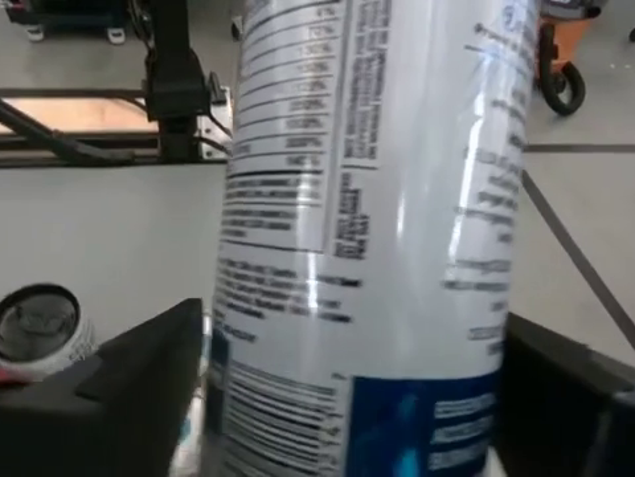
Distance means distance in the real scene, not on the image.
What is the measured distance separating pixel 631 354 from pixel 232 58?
230.2 cm

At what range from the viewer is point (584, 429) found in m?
0.067

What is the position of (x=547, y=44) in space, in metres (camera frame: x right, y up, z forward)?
(1.252, 1.066, 2.470)

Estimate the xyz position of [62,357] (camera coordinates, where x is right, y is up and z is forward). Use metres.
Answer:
(-0.151, -0.070, 0.238)

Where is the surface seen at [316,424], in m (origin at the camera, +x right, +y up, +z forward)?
(0.000, -0.032, 0.073)

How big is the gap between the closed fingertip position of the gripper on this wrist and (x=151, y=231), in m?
0.471

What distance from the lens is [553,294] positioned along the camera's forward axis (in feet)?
5.658

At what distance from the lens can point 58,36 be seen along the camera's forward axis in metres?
2.299

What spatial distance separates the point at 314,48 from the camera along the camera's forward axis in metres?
0.075

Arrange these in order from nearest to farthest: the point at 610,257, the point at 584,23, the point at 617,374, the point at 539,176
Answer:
the point at 617,374, the point at 610,257, the point at 539,176, the point at 584,23

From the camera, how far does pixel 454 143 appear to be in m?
0.075

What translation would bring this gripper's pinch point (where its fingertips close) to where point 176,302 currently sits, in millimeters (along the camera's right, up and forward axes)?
(-161, -54, 363)

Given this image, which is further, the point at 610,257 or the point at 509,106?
the point at 610,257

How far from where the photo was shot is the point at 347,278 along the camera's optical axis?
0.072 metres

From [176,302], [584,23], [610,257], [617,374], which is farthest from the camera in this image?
[584,23]

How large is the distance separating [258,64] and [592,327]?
6.242ft

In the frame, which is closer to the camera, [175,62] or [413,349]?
[413,349]

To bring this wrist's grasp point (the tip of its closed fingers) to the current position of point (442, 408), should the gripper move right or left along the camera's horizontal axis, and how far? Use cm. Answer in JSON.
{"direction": "right", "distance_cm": 2.1}

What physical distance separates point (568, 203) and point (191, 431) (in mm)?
2256

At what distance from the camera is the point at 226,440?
8.0 cm

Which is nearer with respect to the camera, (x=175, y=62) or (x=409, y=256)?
(x=409, y=256)

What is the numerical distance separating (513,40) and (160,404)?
92mm

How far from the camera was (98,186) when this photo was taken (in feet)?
1.841

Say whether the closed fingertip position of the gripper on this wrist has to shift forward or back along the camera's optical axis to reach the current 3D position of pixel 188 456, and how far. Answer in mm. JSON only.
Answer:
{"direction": "forward", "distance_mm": 127}

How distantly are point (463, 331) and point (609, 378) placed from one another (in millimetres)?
21

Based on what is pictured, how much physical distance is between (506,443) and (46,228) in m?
0.565

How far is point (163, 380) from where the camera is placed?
7.5 centimetres
